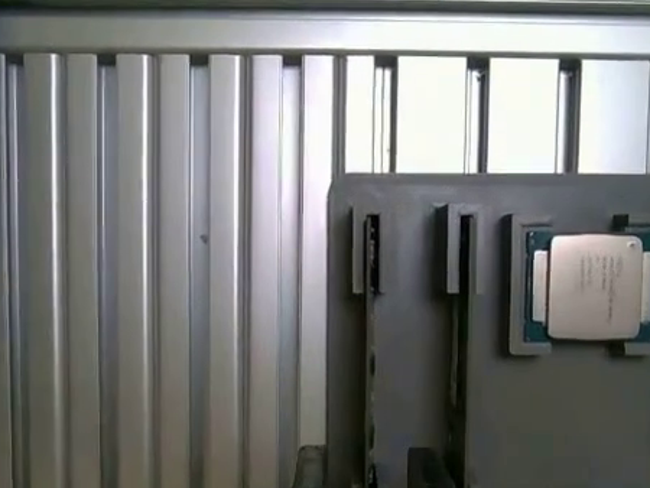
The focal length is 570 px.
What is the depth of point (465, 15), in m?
0.248
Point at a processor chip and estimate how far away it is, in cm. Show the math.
Position in the image: (597, 283)
Edges: (596, 234), (596, 340)
Apparent span = 340 - 234 = 106 px
Actual span ≈ 4.2 cm
Distance from the camera = focal length · actual span / apparent span = 570 · 4.2 / 106 = 22.6 cm
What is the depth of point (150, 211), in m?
0.252
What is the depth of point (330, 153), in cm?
24.8
